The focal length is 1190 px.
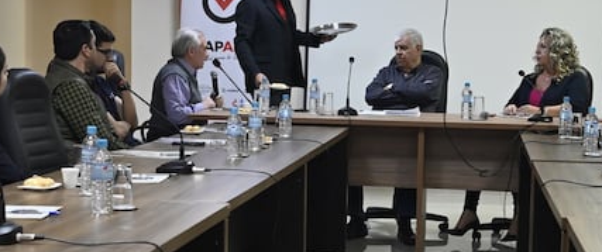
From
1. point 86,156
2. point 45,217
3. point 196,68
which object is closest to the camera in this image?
point 45,217

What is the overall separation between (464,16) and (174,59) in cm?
266

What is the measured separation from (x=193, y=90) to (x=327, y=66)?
2.12m

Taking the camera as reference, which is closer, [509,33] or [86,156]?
[86,156]

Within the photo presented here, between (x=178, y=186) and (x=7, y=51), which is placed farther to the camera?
(x=7, y=51)

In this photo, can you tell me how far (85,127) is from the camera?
515 cm

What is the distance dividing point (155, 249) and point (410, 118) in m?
3.82

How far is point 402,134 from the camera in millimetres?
6267

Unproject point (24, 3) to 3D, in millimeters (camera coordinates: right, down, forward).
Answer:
(-2166, -962, 9276)

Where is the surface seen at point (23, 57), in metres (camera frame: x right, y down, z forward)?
(-2.17, -0.54, 9.24)

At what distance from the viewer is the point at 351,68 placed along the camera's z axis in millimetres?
8296

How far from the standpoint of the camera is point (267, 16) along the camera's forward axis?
22.9 feet

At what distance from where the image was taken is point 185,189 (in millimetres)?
3589

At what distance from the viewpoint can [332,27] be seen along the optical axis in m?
7.09

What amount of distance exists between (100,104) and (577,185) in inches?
88.5

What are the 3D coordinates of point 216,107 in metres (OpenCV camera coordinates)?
(-0.47, -0.10, 6.65)

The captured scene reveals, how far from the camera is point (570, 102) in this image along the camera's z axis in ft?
21.7

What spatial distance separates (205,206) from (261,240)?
1598mm

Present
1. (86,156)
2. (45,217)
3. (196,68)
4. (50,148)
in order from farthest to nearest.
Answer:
(196,68) > (50,148) > (86,156) > (45,217)

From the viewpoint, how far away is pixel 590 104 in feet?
21.9

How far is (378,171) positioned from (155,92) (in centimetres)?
125

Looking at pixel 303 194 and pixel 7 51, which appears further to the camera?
pixel 7 51

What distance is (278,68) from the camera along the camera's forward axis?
279 inches
